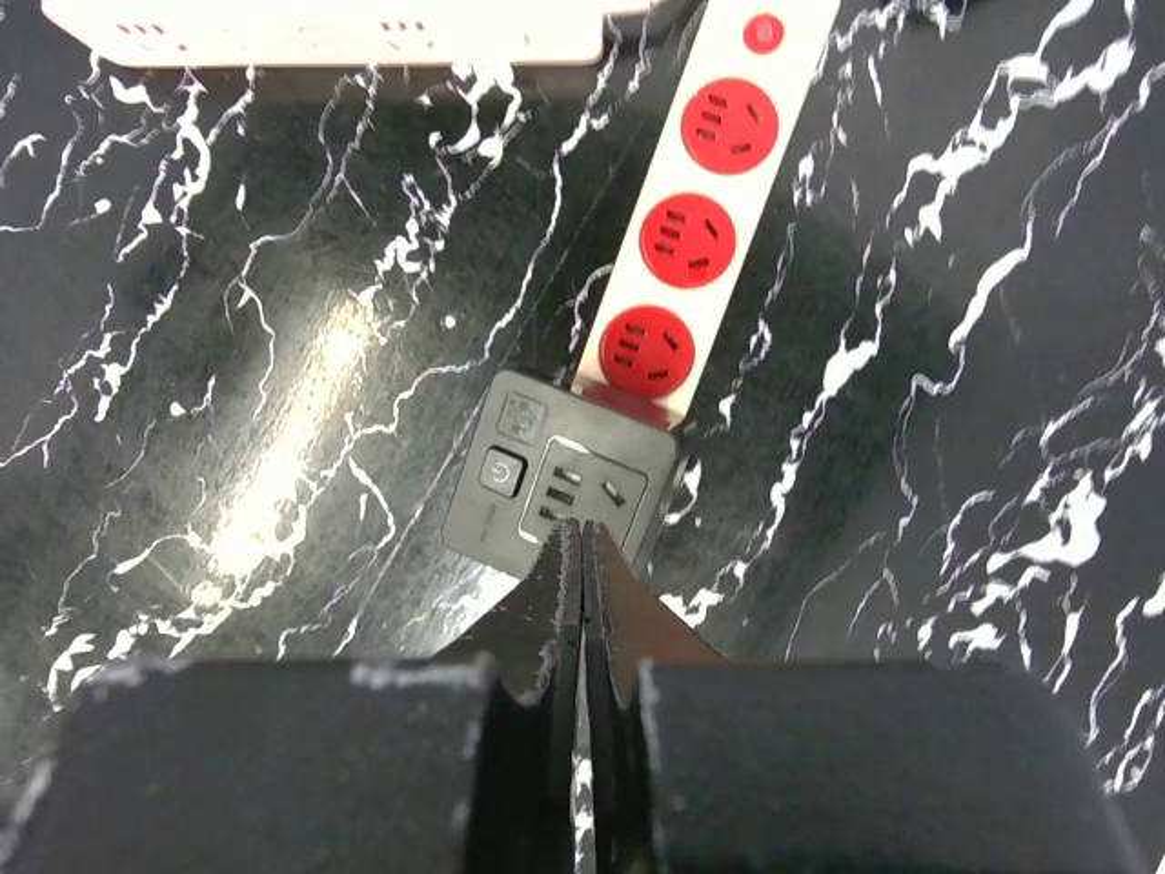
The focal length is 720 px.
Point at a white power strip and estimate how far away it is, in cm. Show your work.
Pixel: (128, 31)
Endpoints: (70, 33), (603, 33)
Size in pixels = 603 - 70 = 533 px
Real size ≈ 20.2 cm
Distance from the camera = focal length · real size / size in pixels = 720 · 20.2 / 533 = 27.3 cm
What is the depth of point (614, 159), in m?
0.297
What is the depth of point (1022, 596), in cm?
31.5
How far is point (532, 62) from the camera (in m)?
0.292
